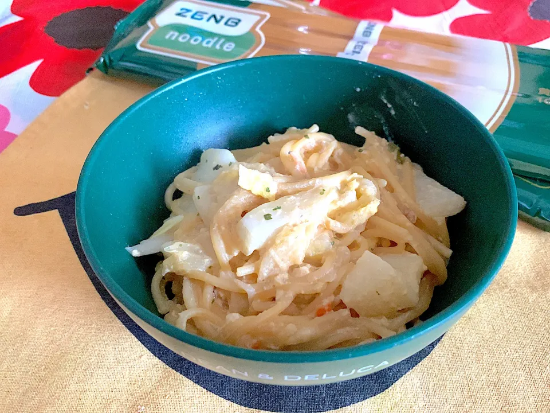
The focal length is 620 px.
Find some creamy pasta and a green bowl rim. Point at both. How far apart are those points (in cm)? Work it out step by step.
Creamy pasta: at (301, 242), depth ~ 23.7 cm
Green bowl rim: at (295, 354), depth ~ 18.3 cm
Offset in the image plane ~ 3.0 cm
Depth offset = 23.7 - 18.3 = 5.4 cm
Distance = sqrt(offset in the image plane**2 + depth offset**2) = sqrt(3.0**2 + 5.4**2) = 6.2 cm
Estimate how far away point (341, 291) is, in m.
0.23
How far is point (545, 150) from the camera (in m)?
0.30
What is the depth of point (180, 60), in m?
0.35
